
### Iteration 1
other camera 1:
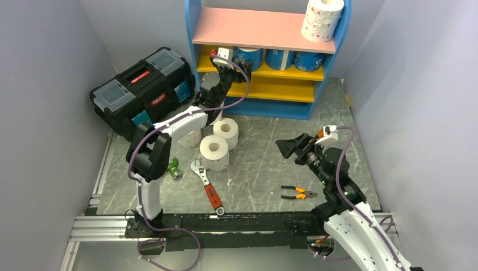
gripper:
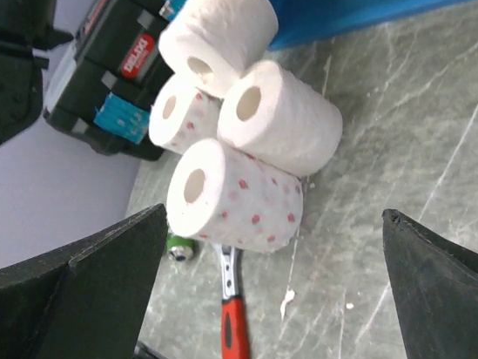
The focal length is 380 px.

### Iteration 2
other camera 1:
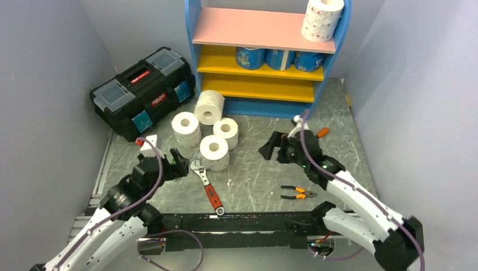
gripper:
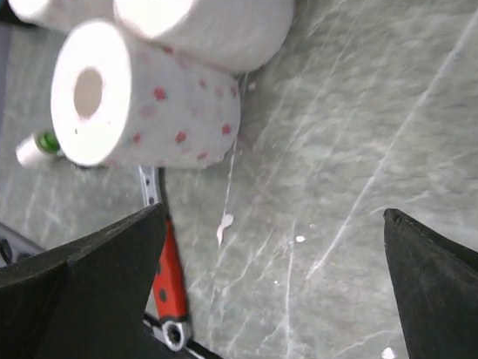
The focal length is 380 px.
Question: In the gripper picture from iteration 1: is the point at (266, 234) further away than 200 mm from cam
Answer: yes


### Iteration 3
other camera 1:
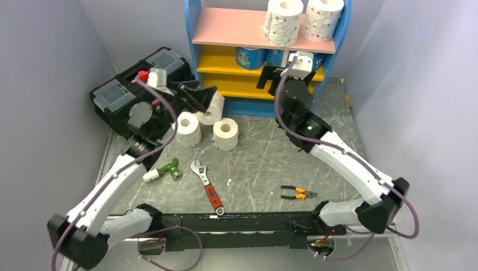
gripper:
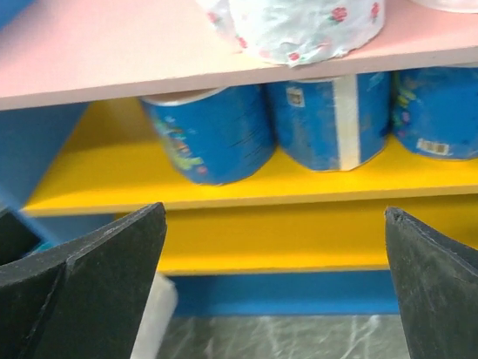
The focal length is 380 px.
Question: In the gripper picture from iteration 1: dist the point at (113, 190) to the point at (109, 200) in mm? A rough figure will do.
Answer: 22

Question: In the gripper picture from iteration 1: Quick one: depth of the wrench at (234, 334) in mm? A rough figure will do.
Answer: 446

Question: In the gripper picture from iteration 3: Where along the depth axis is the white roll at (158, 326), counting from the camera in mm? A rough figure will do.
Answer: 460

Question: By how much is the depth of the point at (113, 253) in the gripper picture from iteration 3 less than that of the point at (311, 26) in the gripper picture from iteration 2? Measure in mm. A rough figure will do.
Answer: 192

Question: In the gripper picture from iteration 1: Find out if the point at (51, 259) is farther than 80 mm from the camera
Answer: yes

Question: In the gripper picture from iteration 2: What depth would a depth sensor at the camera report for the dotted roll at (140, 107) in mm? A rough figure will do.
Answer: 272

